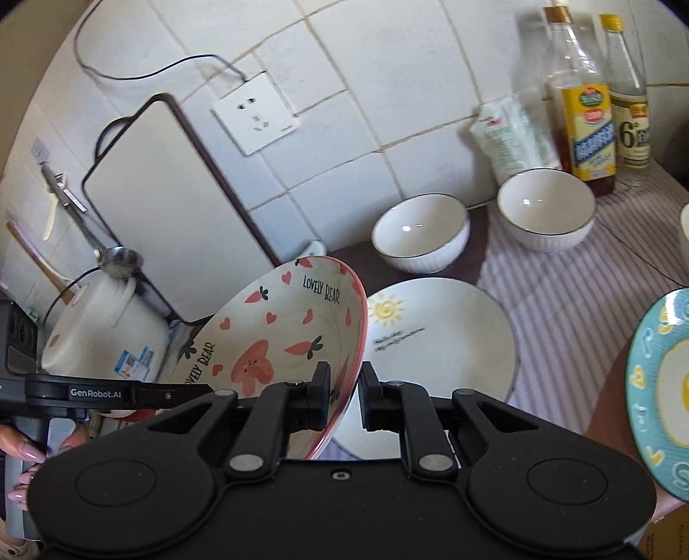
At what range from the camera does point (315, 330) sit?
190 mm

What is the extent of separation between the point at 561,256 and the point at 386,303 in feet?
0.688

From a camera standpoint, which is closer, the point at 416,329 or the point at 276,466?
the point at 276,466

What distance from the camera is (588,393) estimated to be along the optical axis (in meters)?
0.207

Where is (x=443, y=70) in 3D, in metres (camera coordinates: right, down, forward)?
(0.118, -0.266, 0.296)

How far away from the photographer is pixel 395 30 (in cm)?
26.5

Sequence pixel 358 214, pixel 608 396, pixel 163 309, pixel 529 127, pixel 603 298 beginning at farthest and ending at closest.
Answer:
pixel 163 309
pixel 358 214
pixel 529 127
pixel 603 298
pixel 608 396

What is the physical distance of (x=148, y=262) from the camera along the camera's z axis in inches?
20.05

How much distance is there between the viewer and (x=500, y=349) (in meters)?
0.247

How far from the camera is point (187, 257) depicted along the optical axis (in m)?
0.489

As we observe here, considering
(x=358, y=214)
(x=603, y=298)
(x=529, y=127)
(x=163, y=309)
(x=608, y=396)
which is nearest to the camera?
(x=608, y=396)

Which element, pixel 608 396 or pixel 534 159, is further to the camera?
pixel 534 159

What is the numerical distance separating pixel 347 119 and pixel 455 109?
136 millimetres

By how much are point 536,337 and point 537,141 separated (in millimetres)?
249

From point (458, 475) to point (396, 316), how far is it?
0.298 meters

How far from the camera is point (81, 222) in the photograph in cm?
46.4

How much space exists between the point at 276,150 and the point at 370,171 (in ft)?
0.423

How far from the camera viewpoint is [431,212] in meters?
0.390

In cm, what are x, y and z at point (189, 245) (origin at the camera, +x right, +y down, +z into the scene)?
(-24.3, -8.5, 47.2)

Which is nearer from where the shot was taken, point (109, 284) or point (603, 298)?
point (603, 298)

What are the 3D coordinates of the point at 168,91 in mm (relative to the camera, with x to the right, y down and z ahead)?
(-232, -276, 321)

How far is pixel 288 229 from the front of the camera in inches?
19.49

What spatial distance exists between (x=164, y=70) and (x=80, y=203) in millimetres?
316
